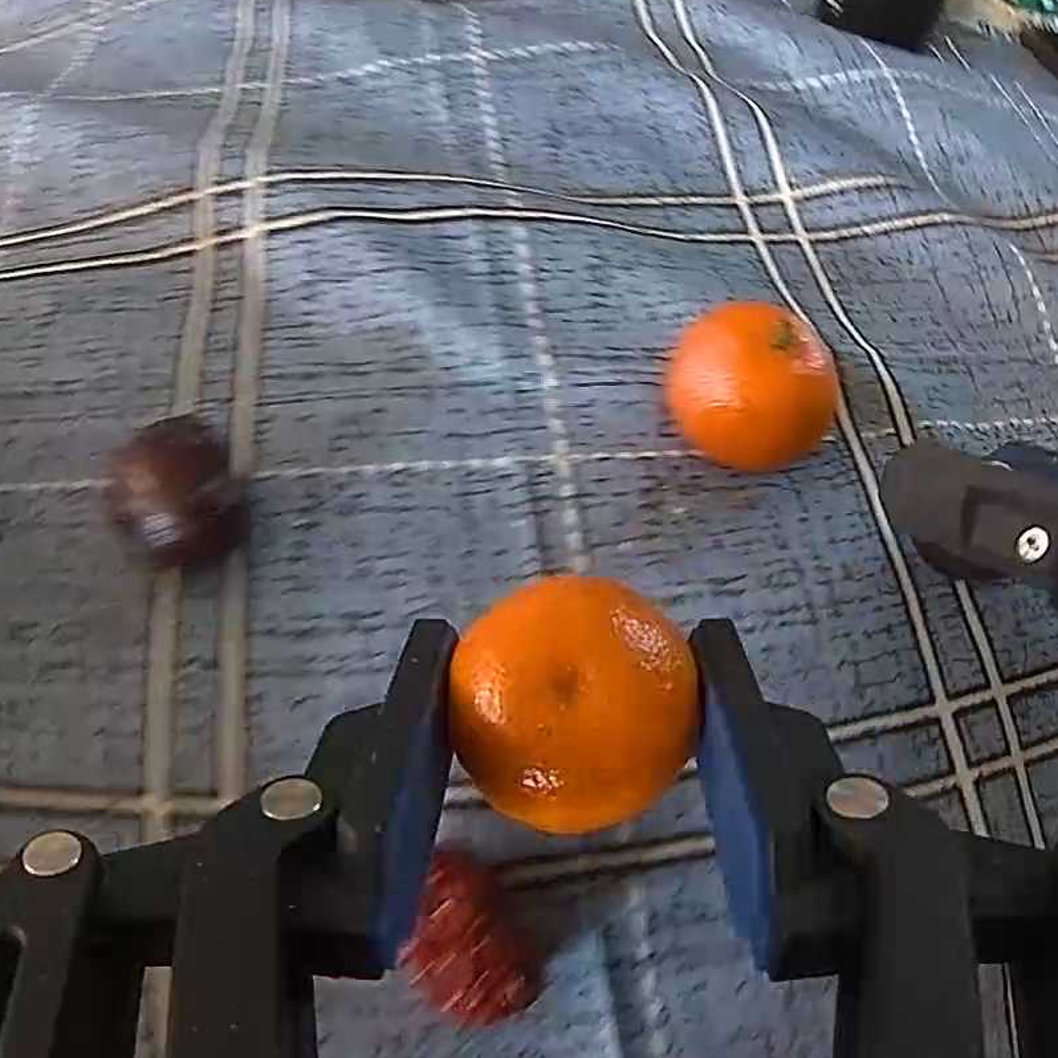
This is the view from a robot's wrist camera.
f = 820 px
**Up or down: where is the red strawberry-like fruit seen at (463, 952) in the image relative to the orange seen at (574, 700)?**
down

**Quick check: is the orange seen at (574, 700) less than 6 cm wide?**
yep

